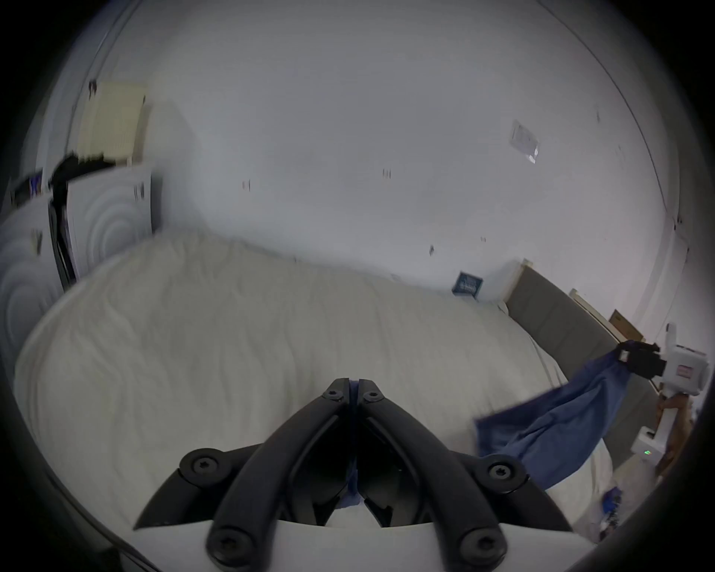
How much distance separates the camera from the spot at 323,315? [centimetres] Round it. It's 63 cm away.
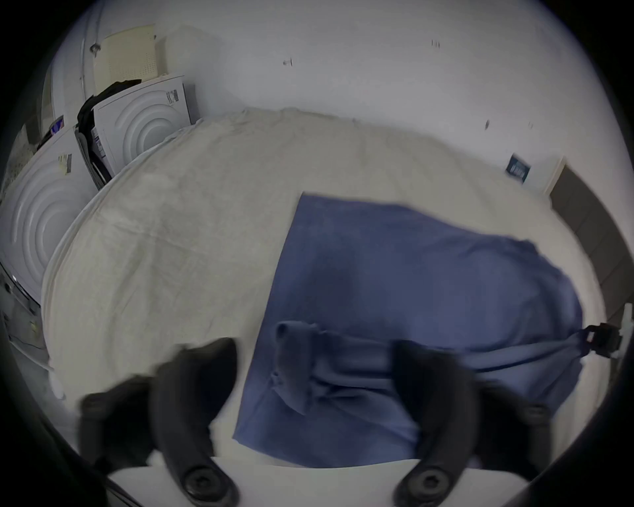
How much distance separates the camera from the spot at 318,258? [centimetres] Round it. It's 20 cm away.
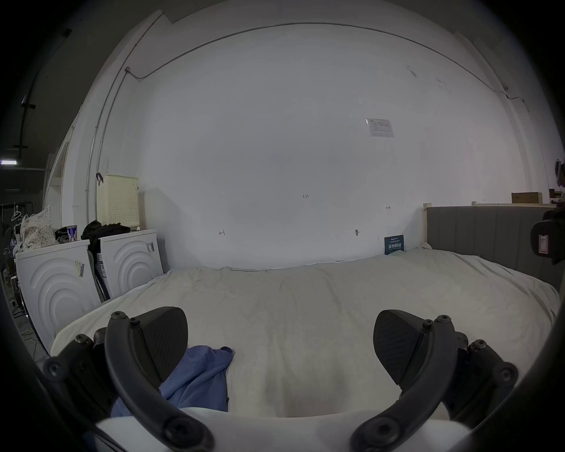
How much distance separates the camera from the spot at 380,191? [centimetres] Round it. It's 108 cm away.
